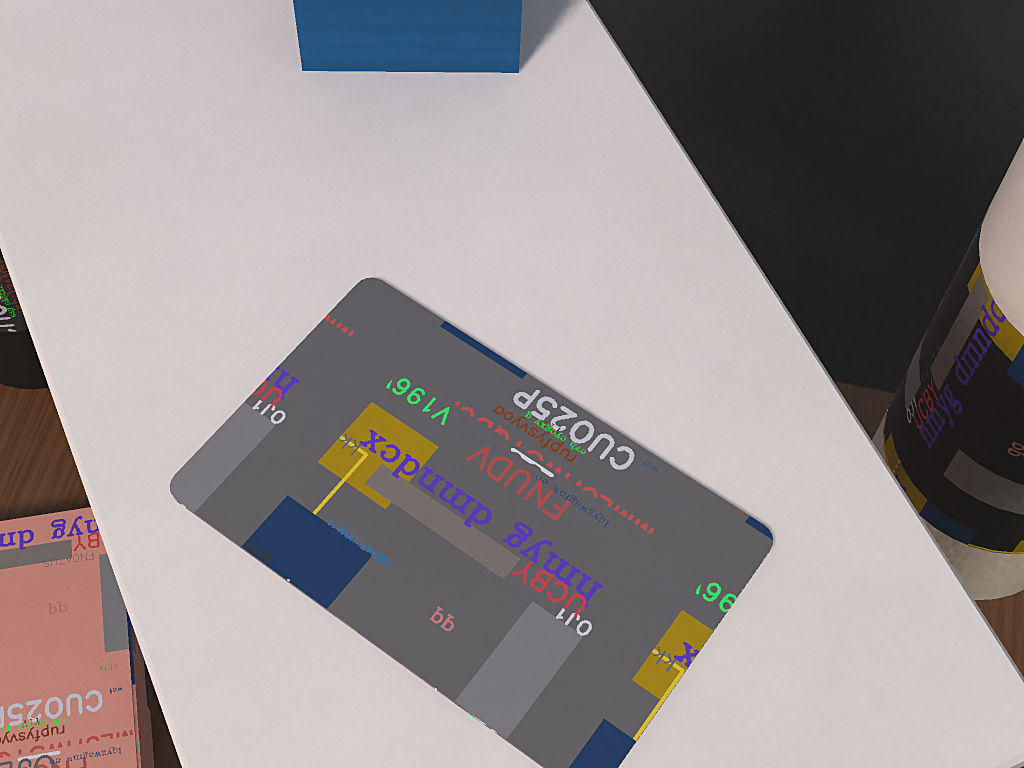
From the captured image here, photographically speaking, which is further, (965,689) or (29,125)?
(29,125)

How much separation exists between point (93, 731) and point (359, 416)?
0.258m

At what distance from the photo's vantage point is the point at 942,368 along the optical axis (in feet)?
1.483

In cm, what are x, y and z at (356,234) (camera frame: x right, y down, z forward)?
(-2.8, -2.7, 27.5)

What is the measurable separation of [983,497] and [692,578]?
0.255 m

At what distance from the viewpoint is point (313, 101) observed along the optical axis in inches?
11.44

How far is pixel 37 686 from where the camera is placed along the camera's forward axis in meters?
0.475

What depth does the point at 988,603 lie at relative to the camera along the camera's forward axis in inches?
20.81

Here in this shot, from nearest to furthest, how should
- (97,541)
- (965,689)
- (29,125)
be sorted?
1. (965,689)
2. (29,125)
3. (97,541)

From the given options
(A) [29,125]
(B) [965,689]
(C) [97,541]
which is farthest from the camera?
(C) [97,541]

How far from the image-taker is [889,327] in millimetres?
1026

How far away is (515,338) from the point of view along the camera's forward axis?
265 millimetres

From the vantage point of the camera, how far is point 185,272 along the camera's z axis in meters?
0.270

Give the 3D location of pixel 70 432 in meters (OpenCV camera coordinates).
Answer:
(-0.074, 0.008, 0.253)

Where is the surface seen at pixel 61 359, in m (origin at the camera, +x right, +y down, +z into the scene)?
(-0.078, -0.004, 0.260)

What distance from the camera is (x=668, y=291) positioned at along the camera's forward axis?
10.67 inches

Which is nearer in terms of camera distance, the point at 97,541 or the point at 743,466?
the point at 743,466

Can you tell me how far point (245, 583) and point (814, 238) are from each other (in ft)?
2.521

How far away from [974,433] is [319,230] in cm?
24.9

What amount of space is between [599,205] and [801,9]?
0.562m

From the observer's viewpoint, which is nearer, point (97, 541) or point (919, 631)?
point (919, 631)

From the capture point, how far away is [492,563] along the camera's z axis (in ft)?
0.796

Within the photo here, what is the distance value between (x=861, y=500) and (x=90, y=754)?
0.300 metres
